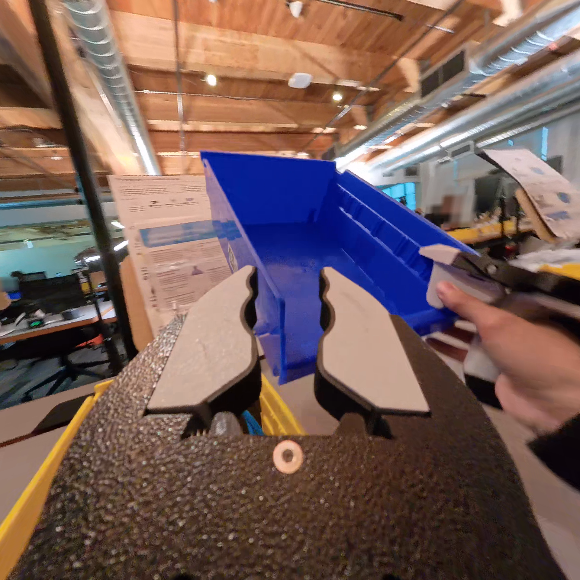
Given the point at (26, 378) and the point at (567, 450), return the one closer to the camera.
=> point at (567, 450)
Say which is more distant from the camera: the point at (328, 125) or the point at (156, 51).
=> point at (328, 125)
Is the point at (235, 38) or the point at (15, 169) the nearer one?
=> point at (235, 38)
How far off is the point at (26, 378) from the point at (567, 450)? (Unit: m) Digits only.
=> 3.99
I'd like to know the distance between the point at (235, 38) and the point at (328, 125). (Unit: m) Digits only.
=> 1.96
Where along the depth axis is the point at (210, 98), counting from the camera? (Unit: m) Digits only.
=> 3.90
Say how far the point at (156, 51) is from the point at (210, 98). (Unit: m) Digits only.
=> 1.45
